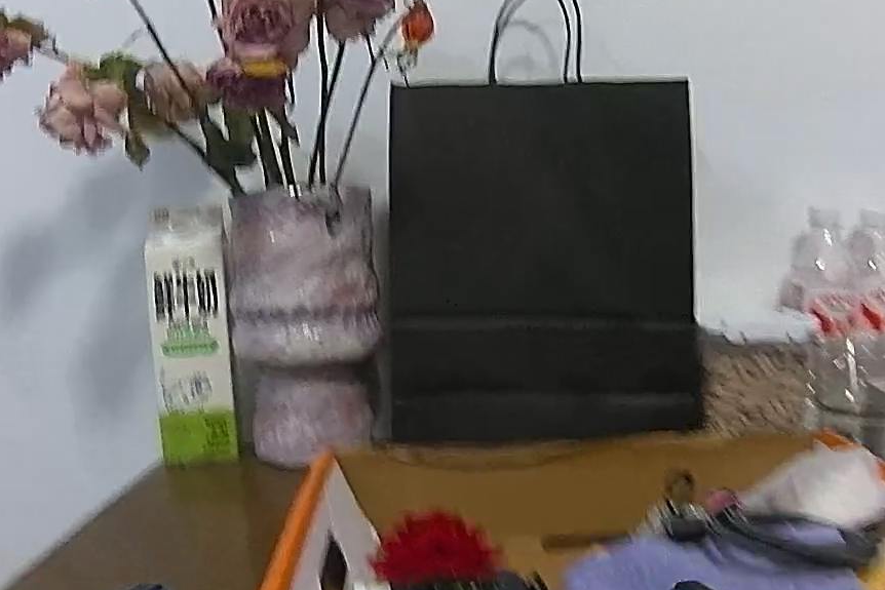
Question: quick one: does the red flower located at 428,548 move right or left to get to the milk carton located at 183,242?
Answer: left

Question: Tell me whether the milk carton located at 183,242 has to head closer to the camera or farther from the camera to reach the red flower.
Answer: closer

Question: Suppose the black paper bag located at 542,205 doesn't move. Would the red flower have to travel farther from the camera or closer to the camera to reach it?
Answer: farther

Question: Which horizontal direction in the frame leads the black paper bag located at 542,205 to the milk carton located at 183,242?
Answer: left

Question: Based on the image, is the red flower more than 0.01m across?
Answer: yes

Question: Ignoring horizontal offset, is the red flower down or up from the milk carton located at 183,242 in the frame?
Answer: down

